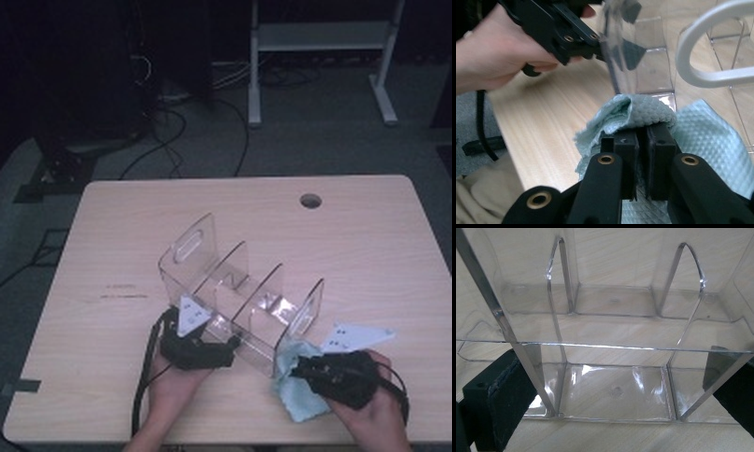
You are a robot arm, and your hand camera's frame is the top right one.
<question>Which is at a greater distance from the camera, the spot at x=488, y=44 or the cloth at pixel x=698, y=135?
A: the spot at x=488, y=44
B: the cloth at pixel x=698, y=135</question>
<answer>A</answer>
<question>Between the spot at x=470, y=85 and the spot at x=640, y=181, which is nearer the lens?
A: the spot at x=470, y=85
B: the spot at x=640, y=181</question>
<answer>B</answer>
<question>Distance to the spot at x=514, y=183 exceeds distance to the spot at x=584, y=105 by how much?
A: 2.3 inches
B: 1.3 inches</question>
<answer>A</answer>
<question>Determine whether the spot at x=719, y=37 is positioned at a distance of less than 6.6 inches from the camera.
A: Yes
B: No</question>
<answer>B</answer>
<question>So how far away from us is the spot at x=512, y=191 in this picture?
A: 11.4 inches
B: 5.3 inches
C: 24.1 inches</question>
<answer>A</answer>
<question>Can you estimate how far the cloth at pixel x=698, y=135 is from the spot at x=719, y=37?
A: 5.9 inches
B: 8.6 inches</question>
<answer>B</answer>
<question>how far between the spot at x=640, y=181 and the spot at x=584, y=105
A: 6.2 inches
B: 3.5 inches</question>
<answer>A</answer>
